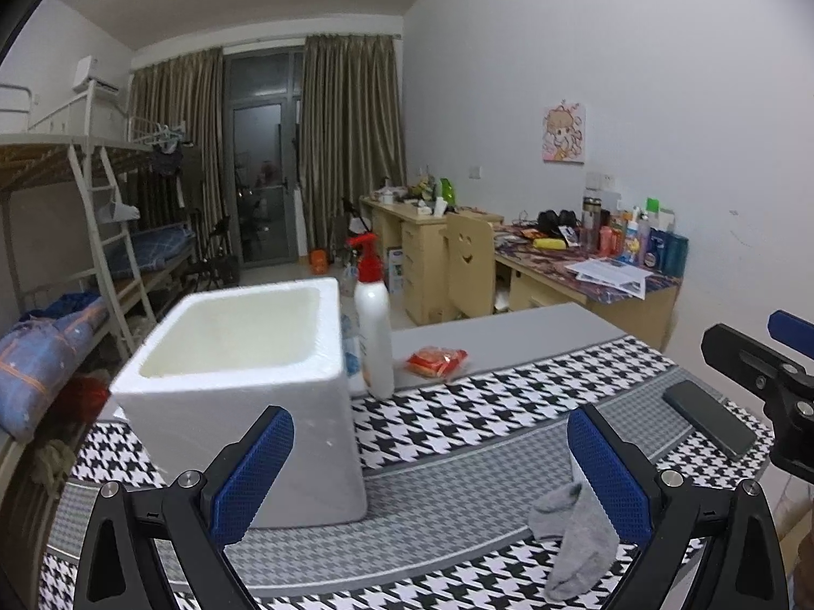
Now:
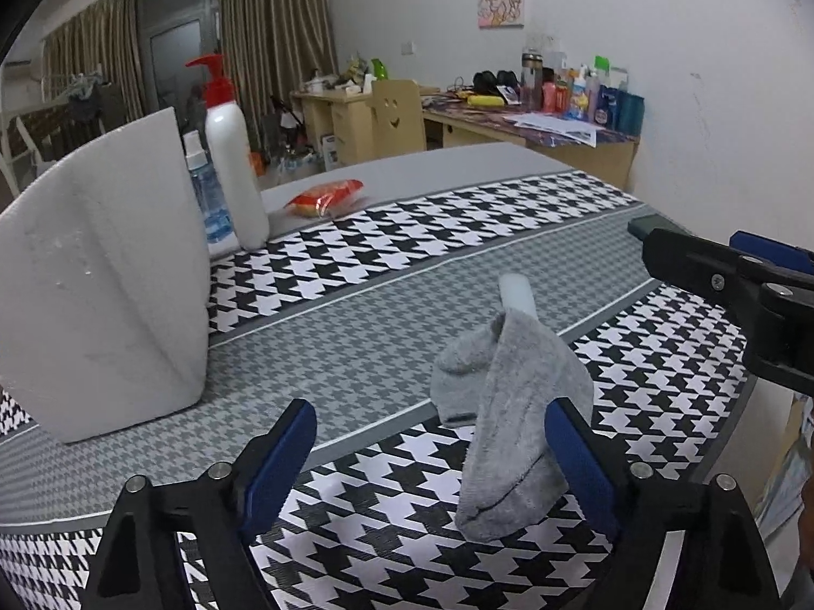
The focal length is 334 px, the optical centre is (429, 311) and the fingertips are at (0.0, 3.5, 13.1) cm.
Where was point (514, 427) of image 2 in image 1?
[579, 542]
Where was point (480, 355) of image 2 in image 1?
[561, 502]
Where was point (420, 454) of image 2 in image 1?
[521, 557]
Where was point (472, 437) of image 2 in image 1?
[553, 547]
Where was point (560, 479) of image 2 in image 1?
[601, 567]
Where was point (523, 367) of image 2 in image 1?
[587, 511]
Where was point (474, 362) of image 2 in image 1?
[557, 507]
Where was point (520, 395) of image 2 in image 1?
[584, 526]
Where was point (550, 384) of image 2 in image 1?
[600, 519]
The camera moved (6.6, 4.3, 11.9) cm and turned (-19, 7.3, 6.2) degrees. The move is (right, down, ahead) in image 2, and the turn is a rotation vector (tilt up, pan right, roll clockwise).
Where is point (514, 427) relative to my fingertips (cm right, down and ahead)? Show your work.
Match in image 1: (579, 542)
Lens distortion: too large to triangulate
Depth by eye: about 12.6 cm
Right of the camera: about 3.4 cm
Down from the camera: about 4.7 cm
From the fingertips = (right, down, depth) - fingertips = (3.4, 4.7, 12.6) - (0.0, 3.5, 13.1) = (3.4, 1.2, -0.5) cm
If I closed now, would that point be between the fingertips? maybe
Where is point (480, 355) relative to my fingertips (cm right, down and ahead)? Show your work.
Match in image 1: (561, 502)
Lens distortion: too large to triangulate
Depth by eye: about 16.4 cm
Right of the camera = (x - centre x) * depth / focal length = (480 - 429) * 16.4 / 334 = 2.5 cm
Down from the camera = (y - centre y) * depth / focal length = (355 - 311) * 16.4 / 334 = 2.2 cm
From the fingertips = (right, down, depth) - fingertips = (2.5, 2.2, 16.4) - (0.0, 3.5, 13.1) = (2.5, -1.3, 3.3) cm
If I closed now, would that point be between the fingertips? no
